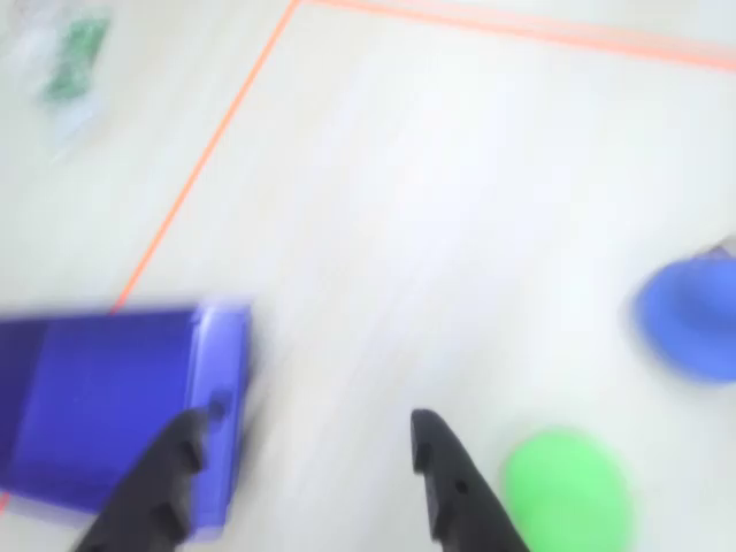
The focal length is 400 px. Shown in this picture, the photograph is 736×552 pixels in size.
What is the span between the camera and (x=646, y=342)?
203 mm

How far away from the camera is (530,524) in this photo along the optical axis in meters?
0.188

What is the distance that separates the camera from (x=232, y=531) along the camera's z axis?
9.51 inches

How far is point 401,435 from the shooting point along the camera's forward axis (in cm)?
22.9

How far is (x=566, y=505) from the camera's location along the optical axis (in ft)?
0.614

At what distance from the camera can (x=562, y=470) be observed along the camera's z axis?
0.193 metres
